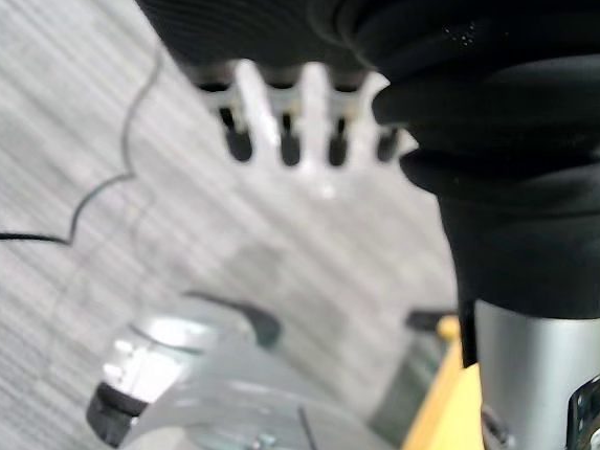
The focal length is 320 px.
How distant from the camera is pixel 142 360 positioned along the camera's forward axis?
24.9cm

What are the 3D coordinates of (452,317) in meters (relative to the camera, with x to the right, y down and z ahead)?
(0.330, 0.200, 0.683)

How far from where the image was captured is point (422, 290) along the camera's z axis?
0.697 m

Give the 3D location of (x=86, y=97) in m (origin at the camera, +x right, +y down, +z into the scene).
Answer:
(-0.356, -0.212, 0.530)

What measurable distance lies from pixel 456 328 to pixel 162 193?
22.47 inches

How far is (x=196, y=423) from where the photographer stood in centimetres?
11.4

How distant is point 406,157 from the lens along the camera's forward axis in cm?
7.8

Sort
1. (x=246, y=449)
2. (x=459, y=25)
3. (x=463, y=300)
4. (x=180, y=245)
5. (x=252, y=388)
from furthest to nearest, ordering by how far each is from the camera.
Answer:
1. (x=180, y=245)
2. (x=252, y=388)
3. (x=246, y=449)
4. (x=463, y=300)
5. (x=459, y=25)

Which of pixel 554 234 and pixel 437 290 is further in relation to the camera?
pixel 437 290

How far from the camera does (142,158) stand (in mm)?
557

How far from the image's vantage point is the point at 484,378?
3.06 inches

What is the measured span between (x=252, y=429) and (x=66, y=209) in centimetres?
52.7

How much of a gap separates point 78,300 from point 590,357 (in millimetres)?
579

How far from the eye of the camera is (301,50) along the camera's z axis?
0.087 meters

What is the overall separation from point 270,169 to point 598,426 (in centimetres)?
60.5

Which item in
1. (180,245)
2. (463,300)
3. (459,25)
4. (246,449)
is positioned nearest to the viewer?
(459,25)

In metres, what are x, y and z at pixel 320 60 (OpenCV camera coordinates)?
(0.006, -0.050, 0.095)

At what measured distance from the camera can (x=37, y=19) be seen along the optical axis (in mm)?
520

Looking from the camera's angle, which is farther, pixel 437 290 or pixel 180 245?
pixel 437 290

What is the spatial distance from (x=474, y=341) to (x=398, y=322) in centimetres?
62.9

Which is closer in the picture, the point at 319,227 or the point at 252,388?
the point at 252,388

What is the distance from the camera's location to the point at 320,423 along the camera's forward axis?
13.5 centimetres

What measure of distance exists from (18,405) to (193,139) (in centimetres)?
47.6
